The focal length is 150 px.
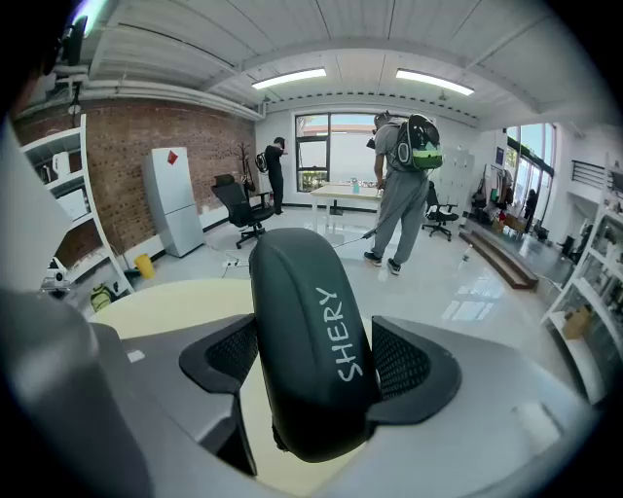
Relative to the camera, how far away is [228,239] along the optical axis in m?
2.17

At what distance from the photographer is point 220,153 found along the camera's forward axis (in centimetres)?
245.9

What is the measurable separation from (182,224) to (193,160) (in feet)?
4.27

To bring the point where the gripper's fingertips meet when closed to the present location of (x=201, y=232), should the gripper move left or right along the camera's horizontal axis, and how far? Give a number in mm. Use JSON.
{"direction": "left", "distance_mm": 1741}

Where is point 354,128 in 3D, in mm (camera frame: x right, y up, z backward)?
(1003, 2896, -3019)

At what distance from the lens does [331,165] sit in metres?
3.61

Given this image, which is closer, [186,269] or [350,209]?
[186,269]

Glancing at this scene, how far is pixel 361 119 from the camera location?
2.86 metres

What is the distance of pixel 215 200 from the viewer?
8.664 ft

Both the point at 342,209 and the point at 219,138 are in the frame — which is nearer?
the point at 219,138

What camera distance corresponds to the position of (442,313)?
0.95 meters

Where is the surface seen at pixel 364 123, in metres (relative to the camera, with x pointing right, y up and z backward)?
(1.234, 3.014, -2.892)

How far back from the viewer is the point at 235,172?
9.831 ft

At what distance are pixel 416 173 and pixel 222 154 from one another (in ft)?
11.35

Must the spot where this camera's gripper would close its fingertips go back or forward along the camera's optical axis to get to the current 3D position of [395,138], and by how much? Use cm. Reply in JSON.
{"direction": "forward", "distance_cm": 82.7}

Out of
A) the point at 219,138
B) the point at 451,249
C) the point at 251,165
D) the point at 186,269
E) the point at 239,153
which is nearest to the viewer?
the point at 186,269

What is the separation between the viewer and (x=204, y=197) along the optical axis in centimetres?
237.9

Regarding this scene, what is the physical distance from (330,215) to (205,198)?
2653 mm

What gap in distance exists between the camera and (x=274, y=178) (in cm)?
274.2

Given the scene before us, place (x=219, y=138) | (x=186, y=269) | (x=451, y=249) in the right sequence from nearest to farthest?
(x=186, y=269) < (x=451, y=249) < (x=219, y=138)

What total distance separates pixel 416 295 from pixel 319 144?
12.881 feet

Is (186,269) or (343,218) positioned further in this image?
(343,218)

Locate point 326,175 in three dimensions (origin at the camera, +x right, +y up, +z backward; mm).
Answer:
(328, 1891, -3761)

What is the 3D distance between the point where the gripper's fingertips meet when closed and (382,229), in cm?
142.2

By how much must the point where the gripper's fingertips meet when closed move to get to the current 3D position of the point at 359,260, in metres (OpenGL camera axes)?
(0.547, -0.132, -1.595)

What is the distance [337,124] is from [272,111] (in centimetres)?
170.6

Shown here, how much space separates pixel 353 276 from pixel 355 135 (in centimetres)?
354.9
